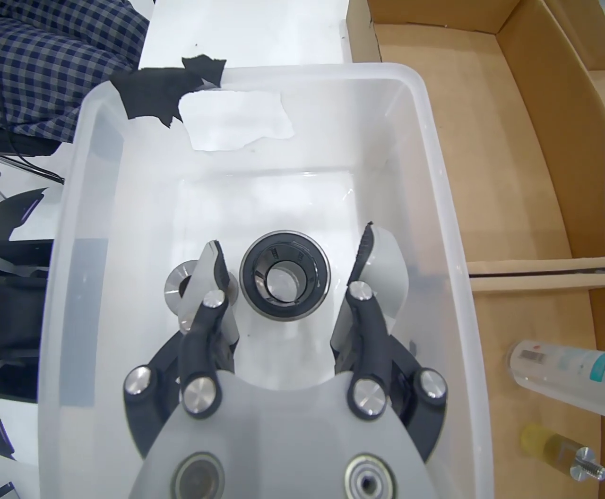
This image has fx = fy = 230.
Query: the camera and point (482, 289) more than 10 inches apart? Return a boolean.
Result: false
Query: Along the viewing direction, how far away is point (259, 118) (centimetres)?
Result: 15.0 centimetres, roughly.
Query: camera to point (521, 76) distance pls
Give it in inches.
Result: 9.5 inches, roughly.
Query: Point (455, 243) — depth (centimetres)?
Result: 10.6 centimetres or so.
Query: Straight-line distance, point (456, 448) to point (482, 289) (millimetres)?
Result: I'd say 86 millimetres.
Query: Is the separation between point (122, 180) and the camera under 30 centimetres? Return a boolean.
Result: true
